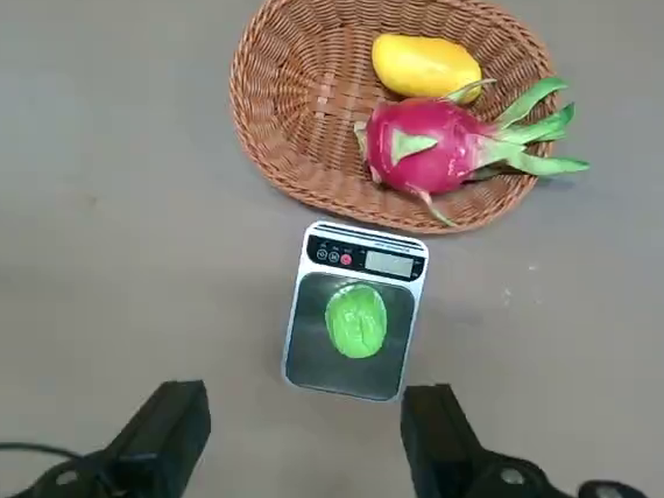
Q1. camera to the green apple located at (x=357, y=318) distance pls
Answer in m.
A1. 0.455 m.

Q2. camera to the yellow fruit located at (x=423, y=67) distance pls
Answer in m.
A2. 0.457 m.

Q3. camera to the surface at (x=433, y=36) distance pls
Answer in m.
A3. 0.488 m.

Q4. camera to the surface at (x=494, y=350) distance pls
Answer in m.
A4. 0.553 m.

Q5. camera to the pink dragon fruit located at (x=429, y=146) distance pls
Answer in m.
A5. 0.400 m.

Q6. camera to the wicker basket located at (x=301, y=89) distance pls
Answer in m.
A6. 0.522 m.

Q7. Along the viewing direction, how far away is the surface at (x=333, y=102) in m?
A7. 0.521 m.

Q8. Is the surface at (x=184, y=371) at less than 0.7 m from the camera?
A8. Yes.

